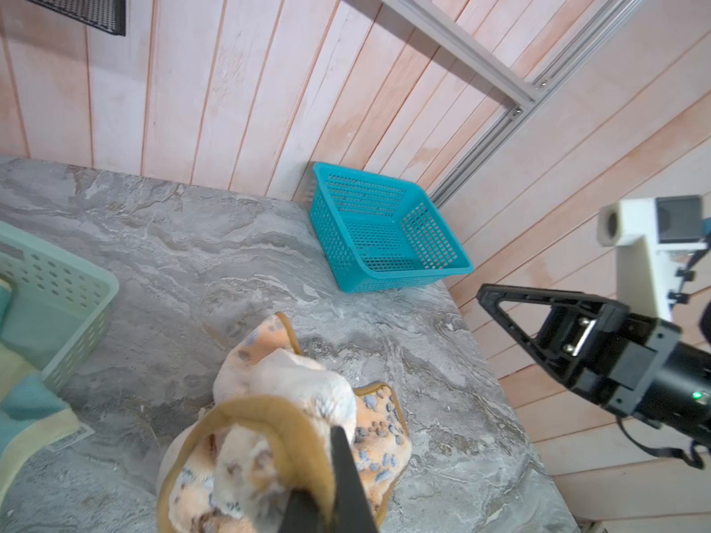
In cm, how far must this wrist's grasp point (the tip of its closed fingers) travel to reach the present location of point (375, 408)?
37.6

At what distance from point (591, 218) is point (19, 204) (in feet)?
3.102

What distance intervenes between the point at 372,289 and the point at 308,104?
0.339 meters

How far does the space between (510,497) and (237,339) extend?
52.4cm

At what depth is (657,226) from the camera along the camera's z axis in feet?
0.768

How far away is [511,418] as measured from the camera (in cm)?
64.7

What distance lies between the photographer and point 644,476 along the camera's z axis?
1.913 feet

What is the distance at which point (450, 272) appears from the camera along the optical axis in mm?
631

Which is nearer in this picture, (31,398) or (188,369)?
(31,398)

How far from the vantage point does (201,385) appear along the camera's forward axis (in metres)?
0.348

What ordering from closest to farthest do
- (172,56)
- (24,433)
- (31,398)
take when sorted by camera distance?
(24,433), (31,398), (172,56)

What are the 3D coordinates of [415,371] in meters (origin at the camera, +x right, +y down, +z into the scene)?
(0.108, 0.185, 0.566)

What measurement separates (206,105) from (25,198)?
26.5 cm

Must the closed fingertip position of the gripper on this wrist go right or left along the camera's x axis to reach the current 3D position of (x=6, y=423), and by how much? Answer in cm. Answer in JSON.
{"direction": "left", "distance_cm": 21.4}

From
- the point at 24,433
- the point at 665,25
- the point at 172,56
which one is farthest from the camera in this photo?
the point at 665,25

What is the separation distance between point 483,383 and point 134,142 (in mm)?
771

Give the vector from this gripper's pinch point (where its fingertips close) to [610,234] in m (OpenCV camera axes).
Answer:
(0.211, -0.077, 0.168)

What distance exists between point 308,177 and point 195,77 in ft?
0.880

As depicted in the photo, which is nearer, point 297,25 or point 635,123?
point 297,25

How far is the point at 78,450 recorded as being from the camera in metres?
0.256

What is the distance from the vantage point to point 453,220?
85.8cm

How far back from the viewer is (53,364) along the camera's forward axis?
222mm

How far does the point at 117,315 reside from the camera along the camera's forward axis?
336 millimetres

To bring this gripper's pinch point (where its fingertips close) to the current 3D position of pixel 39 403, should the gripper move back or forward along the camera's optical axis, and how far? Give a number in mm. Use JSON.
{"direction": "forward", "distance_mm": 101}

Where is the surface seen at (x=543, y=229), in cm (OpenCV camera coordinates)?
(41.1, -7.5, 70.8)

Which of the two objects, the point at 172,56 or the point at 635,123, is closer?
the point at 172,56

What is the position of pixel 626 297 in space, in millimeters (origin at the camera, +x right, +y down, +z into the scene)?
(205, 23, 249)
